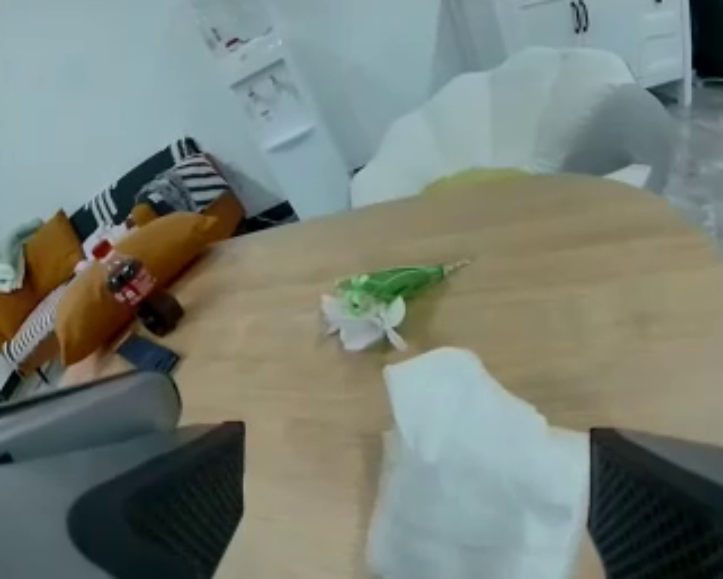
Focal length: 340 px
- Camera-to-spot at pixel <188, 19> range in cm? Digits only.
= 121.8
- Let me know how far beyond the spot at pixel <600, 305> the spot at pixel <471, 201> sits along the viewing direction. Report lengths in cm. Digits only.
= 17.3
- Which is farther from the spot the photo was taken from, the spot at pixel <129, 64> or the spot at pixel <588, 294>?
= spot at pixel <129, 64>
- Checking: how far is the spot at pixel <471, 201> from the spot at pixel <516, 375> in cm? Digits only.
= 24.3
- How much distance separates the camera from the spot at pixel <516, 375> in cm? Digits only.
= 21.6
- I need the actual distance from the spot at pixel <356, 438> to the spot at pixel <129, 64>, not the on-screen one. Report lengths in cm. Digits only.
= 195.1
- how far between the spot at pixel <188, 19> and the spot at pixel <600, 305>
Report lengths in cm. Digits only.
= 185.7
- From this vantage point, how far off is the spot at pixel <356, 438> in cm? Digits only.
= 23.9
